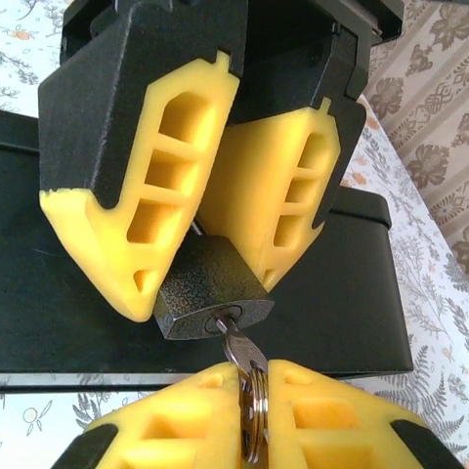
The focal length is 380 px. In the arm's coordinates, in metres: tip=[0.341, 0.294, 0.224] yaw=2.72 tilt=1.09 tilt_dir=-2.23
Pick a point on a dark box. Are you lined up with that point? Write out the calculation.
Dark box: pixel (21, 321)
Spot straight below the gripper: (205, 405)
Gap right in the picture: about -0.057 m
Gap up in the picture: about 0.018 m
Picture right, in the arm's axes = (cos(yaw), sin(yaw)) = (cos(2.72), sin(2.72)) = (-0.912, 0.409)
Picture up, in the arm's axes = (-sin(yaw), cos(yaw)) = (-0.409, -0.912)
Move = gap right * picture right + gap up * picture up = -0.057 * (-0.912, 0.409) + 0.018 * (-0.409, -0.912) = (0.045, -0.040) m
Target = tip + move = (0.341, 0.294) + (0.045, -0.040) = (0.386, 0.254) m
Distance to move = sqrt(0.045^2 + (-0.040)^2) = 0.060 m
Lined up (within 0.02 m)? 0.060 >= 0.02, so no
